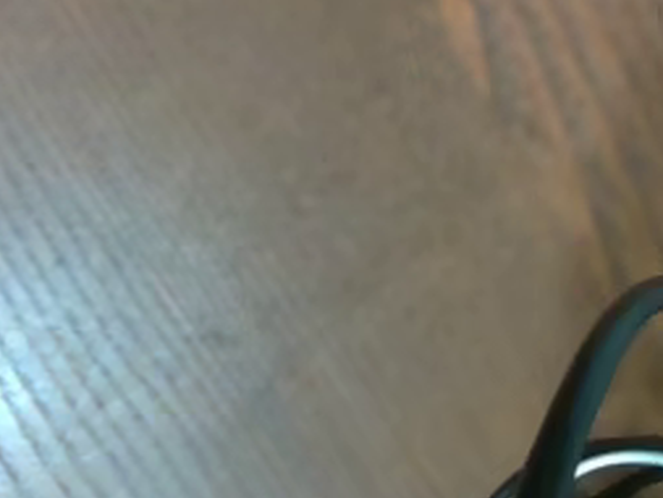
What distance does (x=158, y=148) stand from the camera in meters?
0.265

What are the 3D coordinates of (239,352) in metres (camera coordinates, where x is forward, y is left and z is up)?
(0.264, 0.026, -0.031)

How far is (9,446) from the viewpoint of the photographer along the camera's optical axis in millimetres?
264

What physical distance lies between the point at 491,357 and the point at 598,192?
0.207 feet

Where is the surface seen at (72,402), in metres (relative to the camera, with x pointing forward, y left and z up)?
(0.264, 0.074, -0.045)

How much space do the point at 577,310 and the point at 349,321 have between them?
7.2cm

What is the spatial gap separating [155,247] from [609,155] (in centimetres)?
14.2

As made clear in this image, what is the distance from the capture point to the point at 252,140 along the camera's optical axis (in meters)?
0.265

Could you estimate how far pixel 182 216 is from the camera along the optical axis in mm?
265

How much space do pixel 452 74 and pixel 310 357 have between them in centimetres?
9.7

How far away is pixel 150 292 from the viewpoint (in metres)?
0.265

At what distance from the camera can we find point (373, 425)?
0.865 feet

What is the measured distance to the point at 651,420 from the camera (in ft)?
0.863

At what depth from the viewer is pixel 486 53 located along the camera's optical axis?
26.5 centimetres

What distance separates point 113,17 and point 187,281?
7.9cm

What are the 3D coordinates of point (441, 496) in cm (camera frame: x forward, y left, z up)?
(26.3, -3.5, -7.8)

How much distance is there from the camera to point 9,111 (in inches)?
10.44

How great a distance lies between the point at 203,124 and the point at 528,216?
0.333 ft
